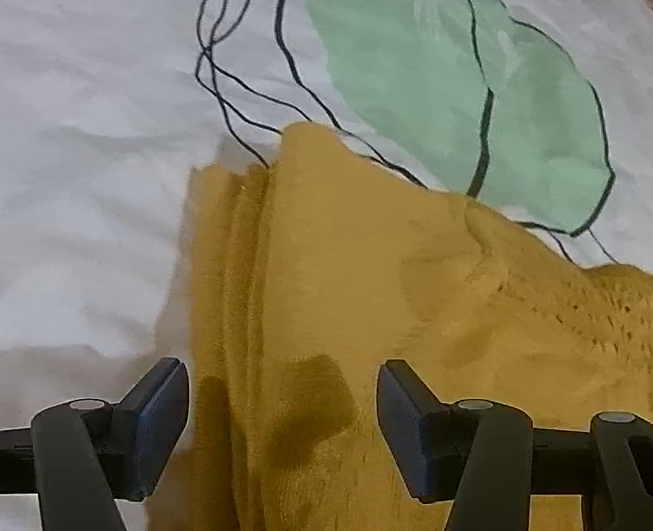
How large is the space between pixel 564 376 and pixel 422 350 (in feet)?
0.194

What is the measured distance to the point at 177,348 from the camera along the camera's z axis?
19.4 cm

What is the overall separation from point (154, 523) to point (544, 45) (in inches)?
16.65

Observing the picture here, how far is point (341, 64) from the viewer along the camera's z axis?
0.331 m

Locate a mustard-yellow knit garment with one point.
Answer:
[379, 308]

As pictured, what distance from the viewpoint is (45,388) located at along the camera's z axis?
165 millimetres

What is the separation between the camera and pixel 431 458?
104mm

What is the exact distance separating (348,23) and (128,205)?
7.87 inches

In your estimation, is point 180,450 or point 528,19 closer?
point 180,450

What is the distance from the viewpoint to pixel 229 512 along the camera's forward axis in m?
0.168

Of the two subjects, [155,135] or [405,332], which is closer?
[405,332]

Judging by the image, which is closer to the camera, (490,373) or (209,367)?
(209,367)

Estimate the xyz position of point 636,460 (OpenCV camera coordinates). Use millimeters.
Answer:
(46, 29, 85)

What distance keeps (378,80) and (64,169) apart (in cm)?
18.5

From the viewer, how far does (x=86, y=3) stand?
0.265 meters

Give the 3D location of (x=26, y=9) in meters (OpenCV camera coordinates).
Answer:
(-0.130, -0.110, 0.244)

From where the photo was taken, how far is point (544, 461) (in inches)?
3.64

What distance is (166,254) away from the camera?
0.211m
